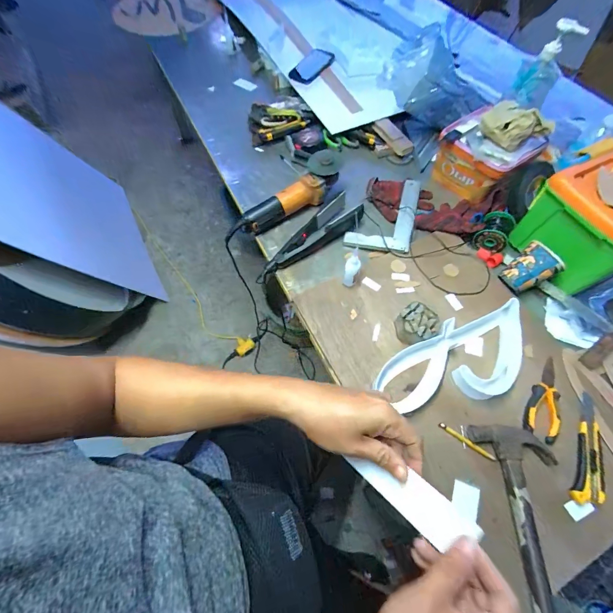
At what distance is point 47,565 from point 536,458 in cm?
63.0

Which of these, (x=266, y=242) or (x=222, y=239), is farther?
(x=222, y=239)

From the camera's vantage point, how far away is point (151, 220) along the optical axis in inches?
67.15

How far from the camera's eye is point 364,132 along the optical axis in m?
0.879

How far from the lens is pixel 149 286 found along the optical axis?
1690mm

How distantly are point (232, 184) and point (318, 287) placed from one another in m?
0.516

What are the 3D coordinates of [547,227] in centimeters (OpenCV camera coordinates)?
(48.9, -16.1, 61.8)

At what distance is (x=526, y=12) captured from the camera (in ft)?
6.105

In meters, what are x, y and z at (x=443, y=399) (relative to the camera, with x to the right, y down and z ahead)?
(0.246, 0.166, 0.546)

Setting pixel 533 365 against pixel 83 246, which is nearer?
pixel 533 365

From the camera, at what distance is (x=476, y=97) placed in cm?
78.2

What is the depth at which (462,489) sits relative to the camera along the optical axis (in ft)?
1.577

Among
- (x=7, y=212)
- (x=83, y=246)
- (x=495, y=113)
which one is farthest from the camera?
(x=83, y=246)

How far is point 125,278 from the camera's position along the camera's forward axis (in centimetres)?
171.9

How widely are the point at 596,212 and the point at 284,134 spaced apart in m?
0.752

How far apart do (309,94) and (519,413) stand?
103.7 cm

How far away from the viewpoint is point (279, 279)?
68.7 cm

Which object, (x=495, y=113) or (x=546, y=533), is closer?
(x=546, y=533)

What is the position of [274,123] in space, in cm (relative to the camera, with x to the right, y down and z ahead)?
(-9.3, -52.7, 87.9)

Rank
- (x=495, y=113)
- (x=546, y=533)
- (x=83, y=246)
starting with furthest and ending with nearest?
(x=83, y=246)
(x=495, y=113)
(x=546, y=533)

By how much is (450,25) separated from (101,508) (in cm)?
260.9

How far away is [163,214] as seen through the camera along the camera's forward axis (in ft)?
5.722

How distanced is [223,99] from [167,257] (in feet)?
2.712
